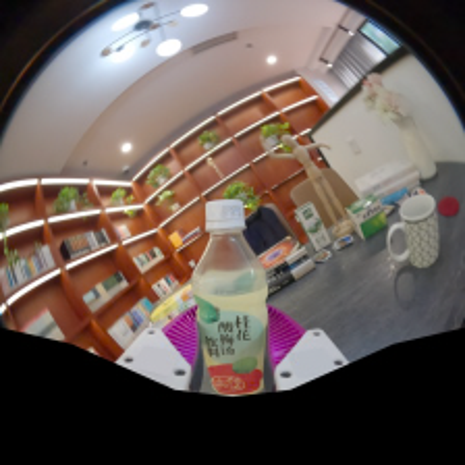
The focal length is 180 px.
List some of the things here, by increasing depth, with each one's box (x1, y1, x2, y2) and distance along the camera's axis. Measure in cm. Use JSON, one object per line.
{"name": "green and white box", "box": [347, 195, 388, 239], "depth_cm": 33.2}
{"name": "wooden mannequin figure", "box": [268, 135, 353, 237], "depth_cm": 42.3}
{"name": "green and white box", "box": [295, 201, 332, 251], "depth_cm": 45.5}
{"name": "book", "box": [116, 224, 131, 241], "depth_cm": 194.1}
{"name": "green potted plant", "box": [262, 122, 291, 149], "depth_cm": 201.1}
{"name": "green potted plant", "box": [110, 187, 127, 206], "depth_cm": 202.9}
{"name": "green potted plant", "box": [197, 131, 220, 149], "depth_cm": 220.6}
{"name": "green potted plant", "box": [222, 181, 259, 212], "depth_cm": 225.0}
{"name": "green potted plant", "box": [145, 164, 170, 187], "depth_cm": 233.5}
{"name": "green potted plant", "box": [156, 189, 181, 212], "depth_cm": 243.8}
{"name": "wooden bookshelf", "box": [0, 77, 328, 361], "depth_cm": 251.9}

